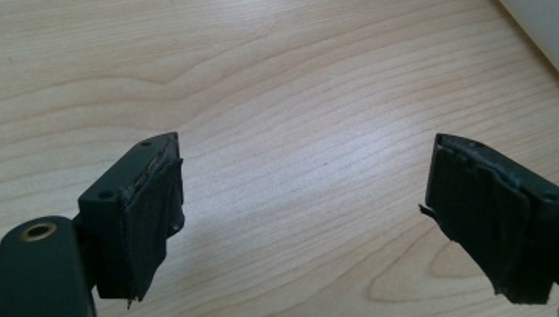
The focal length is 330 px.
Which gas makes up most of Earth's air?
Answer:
Nitrogen makes up most of Earth's air.
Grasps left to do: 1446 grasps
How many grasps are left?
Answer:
There are 1446 grasps left to do.
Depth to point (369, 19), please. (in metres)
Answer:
Approximately 0.181 m
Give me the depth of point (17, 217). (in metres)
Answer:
Approximately 0.125 m
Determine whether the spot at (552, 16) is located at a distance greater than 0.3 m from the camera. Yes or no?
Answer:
No
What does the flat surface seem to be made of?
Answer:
It seems to be made of wood or a wood-look laminate.
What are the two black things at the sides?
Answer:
They are the fingers of a gripper.
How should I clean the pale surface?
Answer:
Wipe it gently with a soft cloth so it doesn't get scratched.
